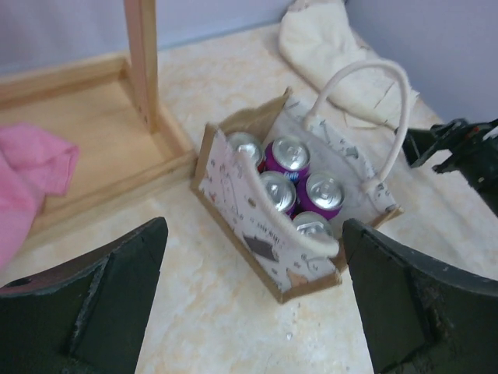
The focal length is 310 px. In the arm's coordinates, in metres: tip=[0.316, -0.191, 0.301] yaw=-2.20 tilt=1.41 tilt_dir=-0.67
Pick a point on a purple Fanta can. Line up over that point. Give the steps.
Purple Fanta can: at (288, 155)
Spot straight below the gripper: (209, 312)
Offset right in the image: about 0.079 m
Offset up in the image: about 0.177 m
Image right, in the arm's axes = (cos(yaw), sin(yaw)) = (cos(-2.20), sin(-2.20)) = (-0.589, -0.808)
Image up, in the arm's axes = (-sin(yaw), cos(yaw)) = (0.808, -0.589)
Move = offset right * image right + offset up * image up = 0.079 * (-0.589, -0.808) + 0.177 * (0.808, -0.589) = (0.096, -0.168) m
Goal = tip + move = (0.316, -0.191) + (0.096, -0.168) = (0.412, -0.359) m
Length of the move = sqrt(0.096^2 + (-0.168)^2) = 0.193 m
Lined up before the move (within 0.02 m)? 0.193 >= 0.02, so no
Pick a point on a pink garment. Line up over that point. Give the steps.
Pink garment: at (39, 160)
Spot straight below the gripper: (209, 312)
Offset right in the image: about -0.250 m
Offset up in the image: about 0.180 m
Image right, in the arm's axes = (cos(yaw), sin(yaw)) = (cos(-2.20), sin(-2.20)) = (-0.589, -0.808)
Image up, in the arm's axes = (-sin(yaw), cos(yaw)) = (0.808, -0.589)
Move = offset right * image right + offset up * image up = -0.250 * (-0.589, -0.808) + 0.180 * (0.808, -0.589) = (0.293, 0.096) m
Goal = tip + move = (0.316, -0.191) + (0.293, 0.096) = (0.609, -0.095) m
Length of the move = sqrt(0.293^2 + 0.096^2) = 0.308 m
Lined up before the move (within 0.02 m)? 0.308 >= 0.02, so no
